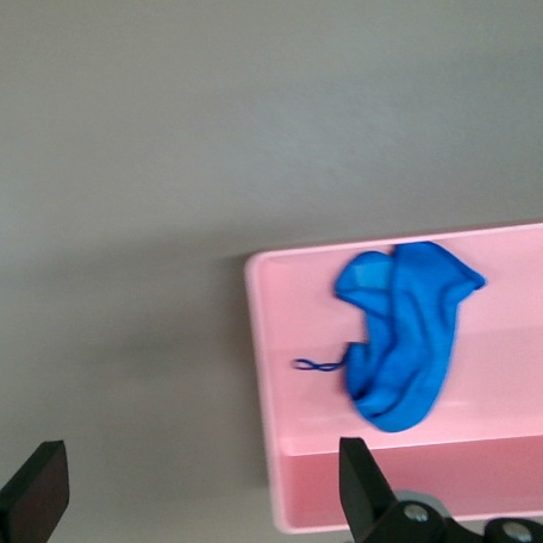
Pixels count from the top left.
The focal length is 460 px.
* **gripper-frame offset to the bright blue cloth at pixel (410,292):** right by 17.6 centimeters, then up by 1.7 centimeters, then forward by 26.2 centimeters
* **the pink bin at pixel (512,441) lateral side relative to the gripper:** right
* **forward gap from the gripper tips along the gripper's axis to the pink bin at pixel (512,441):** 27.9 centimeters
